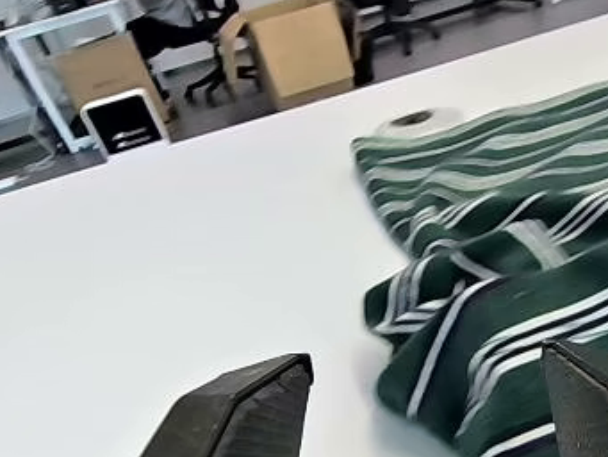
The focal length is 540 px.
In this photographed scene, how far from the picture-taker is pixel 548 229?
0.226 meters

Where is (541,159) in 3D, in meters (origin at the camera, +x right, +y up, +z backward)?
(0.147, 0.044, -0.331)

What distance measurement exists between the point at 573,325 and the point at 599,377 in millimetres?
95

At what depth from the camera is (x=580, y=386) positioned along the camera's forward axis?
0.240ft

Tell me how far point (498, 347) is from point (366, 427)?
0.057 m

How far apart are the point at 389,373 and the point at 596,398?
123 mm

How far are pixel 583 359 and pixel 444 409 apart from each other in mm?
100

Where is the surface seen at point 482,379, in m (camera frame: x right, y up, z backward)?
(0.055, -0.046, -0.158)

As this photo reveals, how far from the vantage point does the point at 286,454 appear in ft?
0.279

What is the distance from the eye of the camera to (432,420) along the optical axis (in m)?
0.170

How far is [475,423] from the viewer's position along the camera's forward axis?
147 millimetres

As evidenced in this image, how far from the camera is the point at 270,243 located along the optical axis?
1.123ft

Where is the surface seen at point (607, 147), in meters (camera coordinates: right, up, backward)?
(0.182, 0.051, -0.316)

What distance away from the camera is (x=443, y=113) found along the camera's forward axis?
45.6 cm

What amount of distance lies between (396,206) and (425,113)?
0.537 feet

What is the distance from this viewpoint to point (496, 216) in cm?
25.3

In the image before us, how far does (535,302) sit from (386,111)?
35.7 cm

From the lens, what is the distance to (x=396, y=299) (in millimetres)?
216
